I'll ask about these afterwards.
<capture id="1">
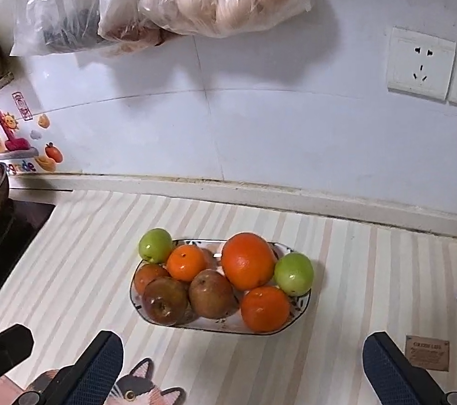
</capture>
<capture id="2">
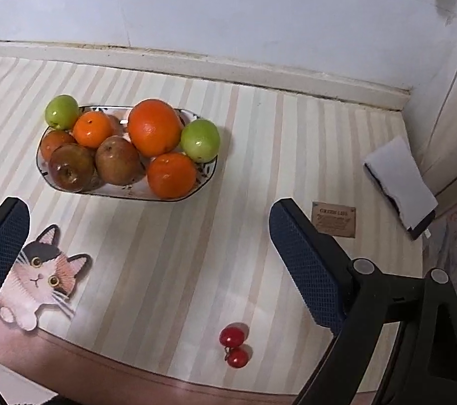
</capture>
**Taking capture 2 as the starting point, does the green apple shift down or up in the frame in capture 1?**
down

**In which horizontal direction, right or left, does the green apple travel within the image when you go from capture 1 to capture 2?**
left

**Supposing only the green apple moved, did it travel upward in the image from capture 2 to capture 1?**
no

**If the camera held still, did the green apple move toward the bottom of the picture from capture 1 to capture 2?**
no

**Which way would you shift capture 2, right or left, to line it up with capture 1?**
right

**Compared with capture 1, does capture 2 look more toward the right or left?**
right

